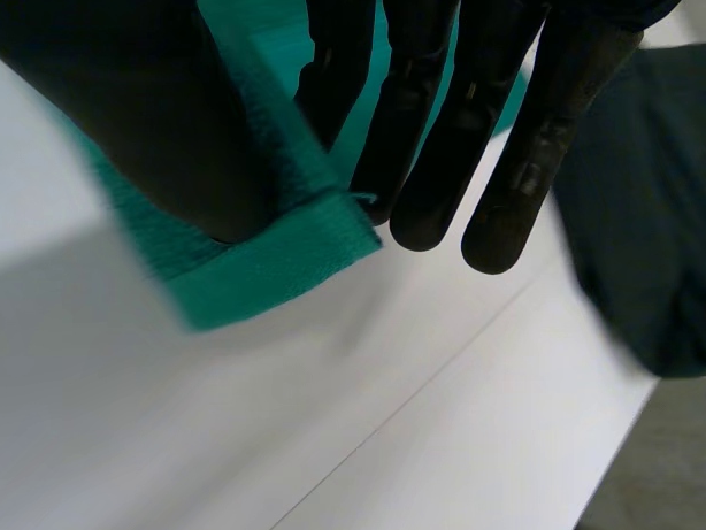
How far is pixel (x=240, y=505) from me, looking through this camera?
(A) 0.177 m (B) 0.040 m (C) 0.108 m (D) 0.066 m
A
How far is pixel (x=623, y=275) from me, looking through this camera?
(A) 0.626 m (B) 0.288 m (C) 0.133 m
B
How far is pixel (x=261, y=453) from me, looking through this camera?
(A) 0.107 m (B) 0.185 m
B
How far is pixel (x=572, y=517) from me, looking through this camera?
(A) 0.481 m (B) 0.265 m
B
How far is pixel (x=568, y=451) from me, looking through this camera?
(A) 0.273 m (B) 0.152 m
A
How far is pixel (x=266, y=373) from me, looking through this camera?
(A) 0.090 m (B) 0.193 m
B
